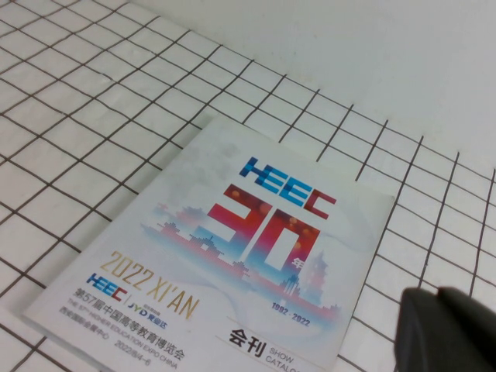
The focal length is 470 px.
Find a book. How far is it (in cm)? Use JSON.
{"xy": [233, 266], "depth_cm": 41.4}
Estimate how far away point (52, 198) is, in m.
0.434
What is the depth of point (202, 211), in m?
0.445
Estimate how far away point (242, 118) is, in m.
0.570
